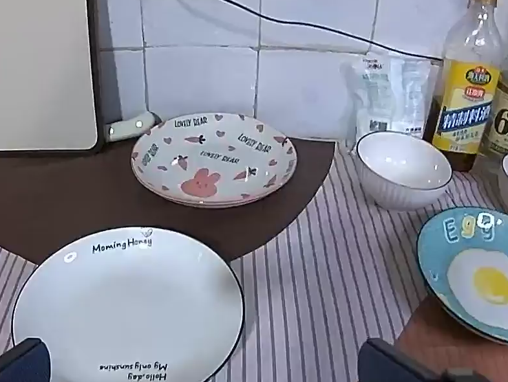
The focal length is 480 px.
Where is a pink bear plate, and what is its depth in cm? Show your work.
Pixel: (194, 158)
Edge pixels: (132, 160), (296, 160)
Size in the image = 296 - 132 = 164 px
Real size ≈ 20.0 cm
Depth = focal length × real size / size in the image = 480 × 20.0 / 164 = 58.5 cm
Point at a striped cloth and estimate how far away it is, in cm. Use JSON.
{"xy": [338, 278], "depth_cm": 46.5}
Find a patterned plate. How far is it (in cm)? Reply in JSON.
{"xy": [500, 278], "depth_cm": 44.3}
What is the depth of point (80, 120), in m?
0.619
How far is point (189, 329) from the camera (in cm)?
41.5
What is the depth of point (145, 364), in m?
0.391
